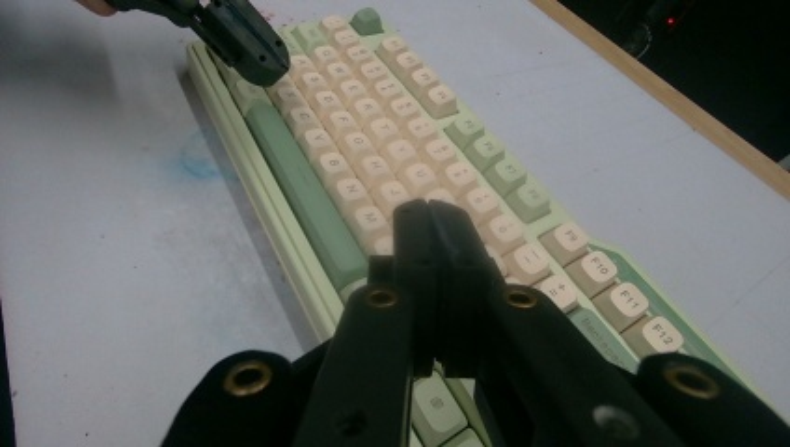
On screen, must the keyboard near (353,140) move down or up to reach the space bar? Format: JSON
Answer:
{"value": "down"}
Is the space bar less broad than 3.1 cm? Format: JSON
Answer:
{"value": true}
